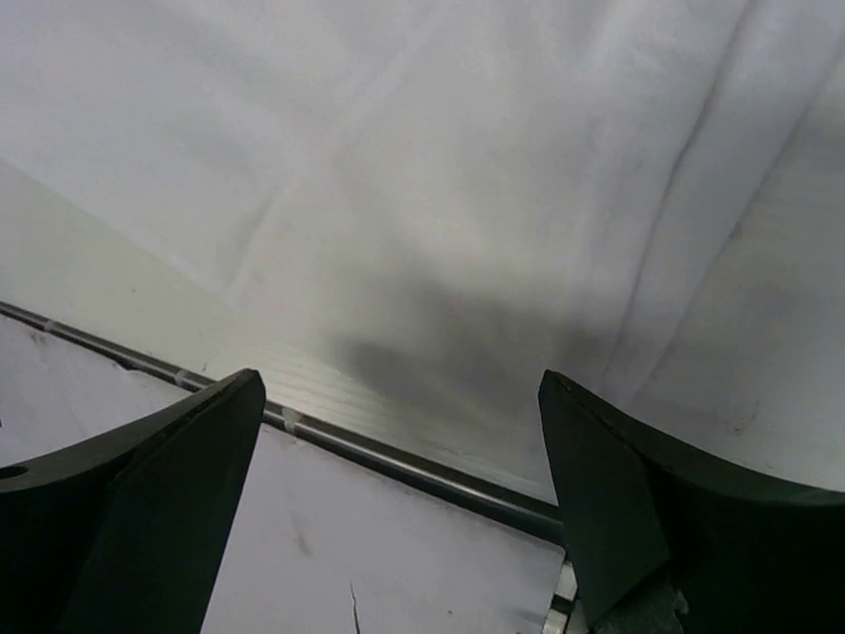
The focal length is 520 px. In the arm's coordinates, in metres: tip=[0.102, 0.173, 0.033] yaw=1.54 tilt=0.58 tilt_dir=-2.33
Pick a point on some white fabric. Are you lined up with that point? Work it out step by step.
White fabric: pixel (458, 198)
Where the gripper would land: (435, 344)
Gap right in the image ≈ 0.006 m
Gap up in the image ≈ 0.048 m
Image right, in the arm's axes = (cos(yaw), sin(yaw)) = (cos(1.54), sin(1.54)) = (0.031, 1.000)
Image up, in the arm's axes = (-sin(yaw), cos(yaw)) = (-1.000, 0.031)
Move = gap right · image right + gap up · image up = 0.006 · (0.031, 1.000) + 0.048 · (-1.000, 0.031) = (-0.048, 0.007) m
New position = tip + move = (0.102, 0.173) + (-0.048, 0.007) = (0.054, 0.180) m
Length of the move = √((-0.048)² + 0.007²) = 0.049 m
Lined up (within 0.02 m)? 0.049 ≥ 0.02, so no
